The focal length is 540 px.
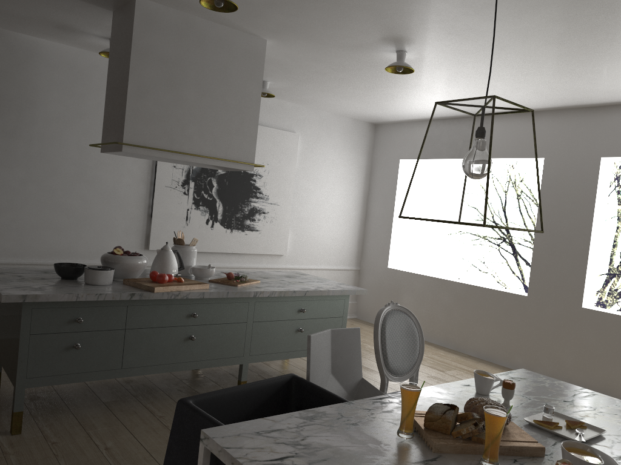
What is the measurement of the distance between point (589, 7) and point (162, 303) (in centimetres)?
269

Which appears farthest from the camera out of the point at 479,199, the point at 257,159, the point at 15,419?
the point at 257,159

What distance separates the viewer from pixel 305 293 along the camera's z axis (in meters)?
3.59

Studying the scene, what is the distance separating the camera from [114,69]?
10.8 ft

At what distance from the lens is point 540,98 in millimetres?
4448

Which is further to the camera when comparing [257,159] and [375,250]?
[375,250]

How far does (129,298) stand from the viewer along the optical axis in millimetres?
2852

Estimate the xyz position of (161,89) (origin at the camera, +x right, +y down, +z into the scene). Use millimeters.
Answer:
(-892, -859, 3221)

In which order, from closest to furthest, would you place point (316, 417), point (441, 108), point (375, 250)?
point (441, 108)
point (316, 417)
point (375, 250)

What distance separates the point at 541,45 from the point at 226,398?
8.84 ft

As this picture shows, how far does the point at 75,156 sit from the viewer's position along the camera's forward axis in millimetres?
4451

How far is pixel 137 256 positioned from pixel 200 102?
1.03 meters

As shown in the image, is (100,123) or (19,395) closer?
(19,395)

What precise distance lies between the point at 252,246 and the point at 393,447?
4.07 metres

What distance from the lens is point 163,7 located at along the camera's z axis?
318 centimetres

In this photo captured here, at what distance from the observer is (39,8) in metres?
3.47

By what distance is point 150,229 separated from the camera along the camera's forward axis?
4.89 m

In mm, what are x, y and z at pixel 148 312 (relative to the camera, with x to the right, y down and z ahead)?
(-908, 448, 3023)

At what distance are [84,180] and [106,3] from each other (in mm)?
1713

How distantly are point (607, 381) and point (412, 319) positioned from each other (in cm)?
245

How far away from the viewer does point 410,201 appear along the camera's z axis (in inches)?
64.3

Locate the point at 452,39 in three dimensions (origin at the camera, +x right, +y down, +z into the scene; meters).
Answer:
(0.85, -1.17, 3.23)

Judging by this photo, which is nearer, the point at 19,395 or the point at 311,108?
the point at 19,395
